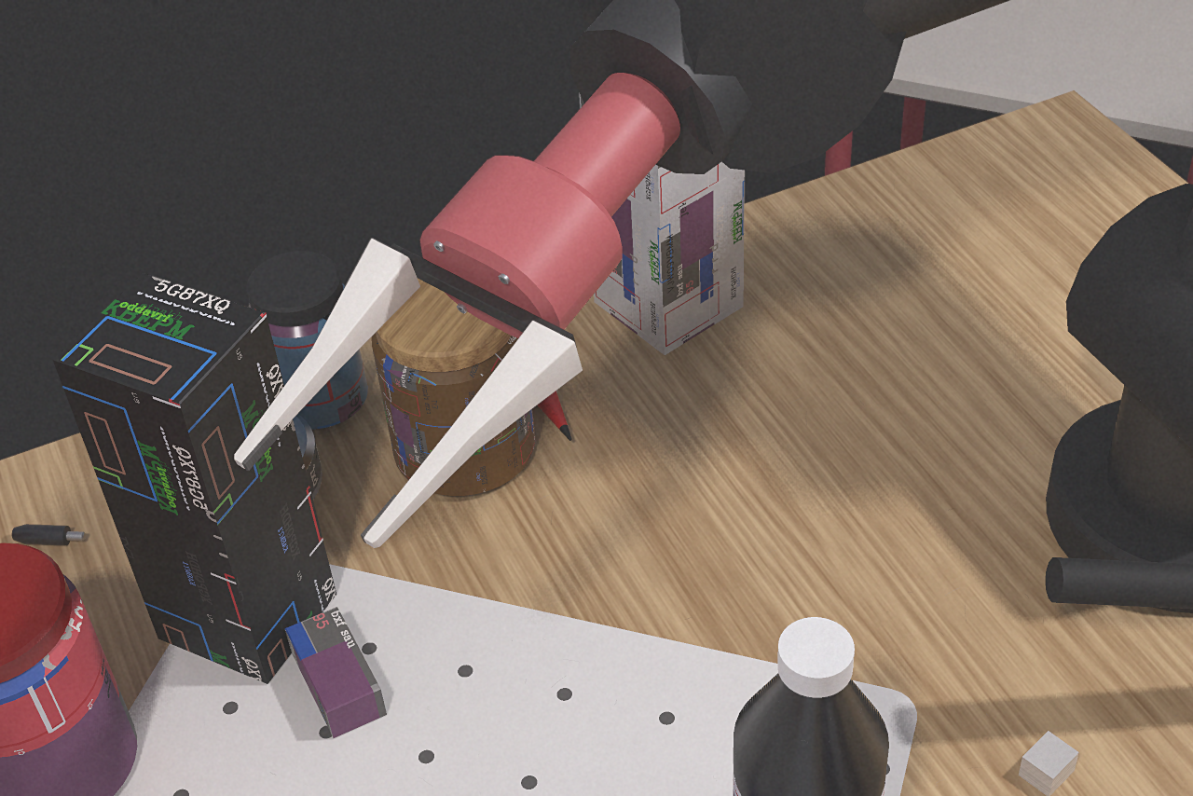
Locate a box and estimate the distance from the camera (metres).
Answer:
[183,480], 0.834 metres

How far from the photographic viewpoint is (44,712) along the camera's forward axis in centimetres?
81.9

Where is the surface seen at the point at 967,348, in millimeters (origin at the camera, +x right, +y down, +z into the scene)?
(239, -32, 1101)

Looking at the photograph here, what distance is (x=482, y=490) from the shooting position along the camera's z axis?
3.363 feet

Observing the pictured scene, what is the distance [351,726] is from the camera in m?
0.913

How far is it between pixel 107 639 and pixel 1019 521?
1.727ft

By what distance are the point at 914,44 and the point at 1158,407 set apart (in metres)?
1.015

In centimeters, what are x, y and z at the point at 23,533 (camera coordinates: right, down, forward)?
(-33.9, 8.0, 101.6)

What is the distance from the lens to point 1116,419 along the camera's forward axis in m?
1.001

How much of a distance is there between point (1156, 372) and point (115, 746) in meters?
0.561

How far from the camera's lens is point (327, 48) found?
271.2 centimetres

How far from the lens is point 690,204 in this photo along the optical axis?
1044 millimetres

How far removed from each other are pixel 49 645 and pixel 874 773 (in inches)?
15.25

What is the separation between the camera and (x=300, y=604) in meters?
0.947

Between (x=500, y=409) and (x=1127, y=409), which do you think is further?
(x=1127, y=409)

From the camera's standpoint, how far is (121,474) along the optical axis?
0.859 m

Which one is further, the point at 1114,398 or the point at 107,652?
the point at 1114,398
